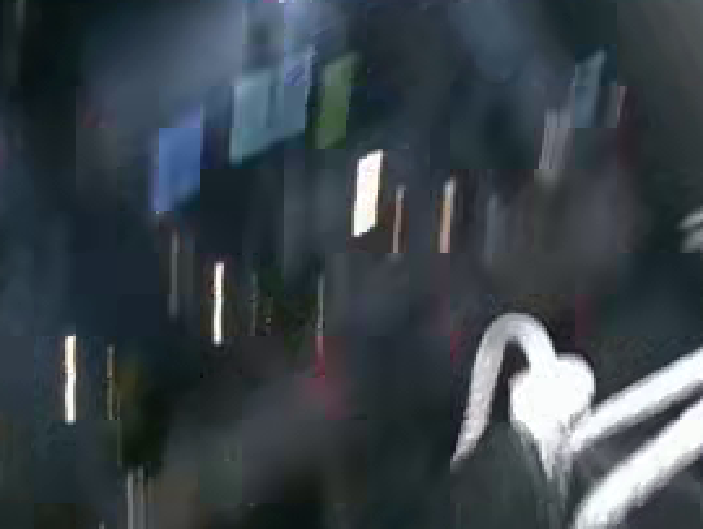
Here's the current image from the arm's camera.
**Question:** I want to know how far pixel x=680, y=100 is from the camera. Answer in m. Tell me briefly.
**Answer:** Its depth is about 0.871 m.

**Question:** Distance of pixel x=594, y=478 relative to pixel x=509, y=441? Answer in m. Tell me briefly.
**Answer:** I get 0.008 m.

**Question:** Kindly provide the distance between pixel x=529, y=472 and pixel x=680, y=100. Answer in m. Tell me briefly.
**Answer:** Approximately 0.850 m.

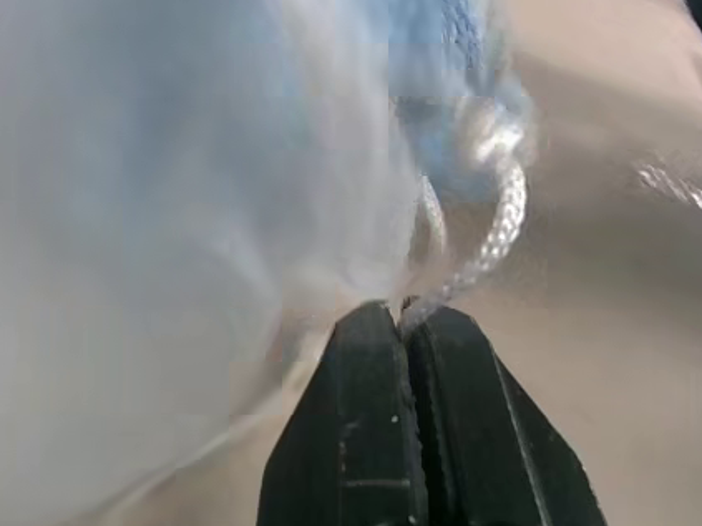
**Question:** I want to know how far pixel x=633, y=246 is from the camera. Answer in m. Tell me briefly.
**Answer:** Its depth is about 0.227 m.

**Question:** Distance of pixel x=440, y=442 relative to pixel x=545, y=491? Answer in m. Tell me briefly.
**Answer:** I get 0.011 m.

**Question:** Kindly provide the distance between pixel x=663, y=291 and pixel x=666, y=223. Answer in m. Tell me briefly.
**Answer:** Approximately 0.047 m.

